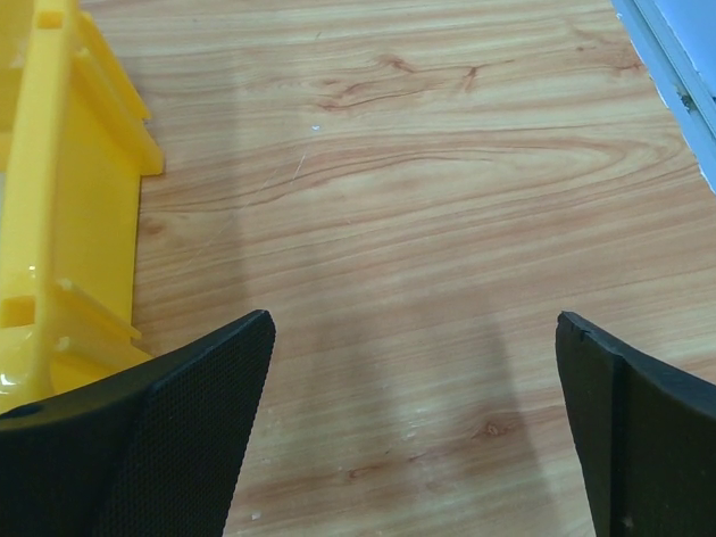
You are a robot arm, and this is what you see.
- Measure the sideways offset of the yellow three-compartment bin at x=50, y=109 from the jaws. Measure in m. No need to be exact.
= 0.10 to the left
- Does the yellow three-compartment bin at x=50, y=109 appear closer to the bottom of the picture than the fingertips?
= no
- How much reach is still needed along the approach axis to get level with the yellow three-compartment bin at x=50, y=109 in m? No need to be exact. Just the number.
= 0.03
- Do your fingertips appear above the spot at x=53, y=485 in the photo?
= yes
